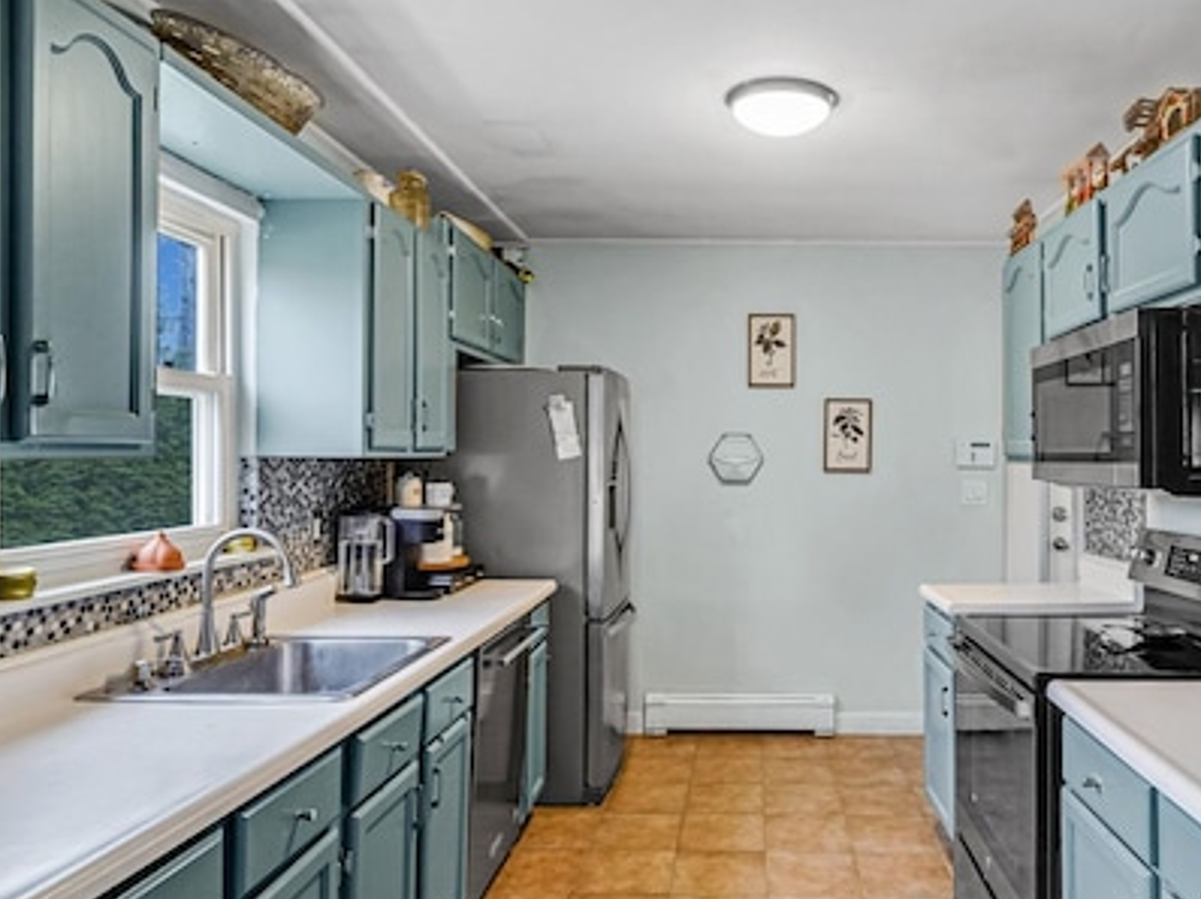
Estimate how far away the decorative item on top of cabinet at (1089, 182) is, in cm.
284.6
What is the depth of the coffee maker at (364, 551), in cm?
324.6
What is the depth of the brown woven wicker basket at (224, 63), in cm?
211.7
